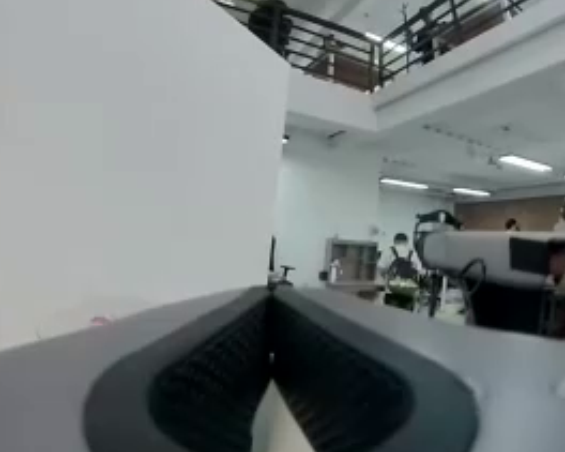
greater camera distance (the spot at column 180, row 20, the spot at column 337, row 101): the spot at column 337, row 101
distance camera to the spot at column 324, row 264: 4.9 metres
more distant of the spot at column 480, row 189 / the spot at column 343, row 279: the spot at column 480, row 189
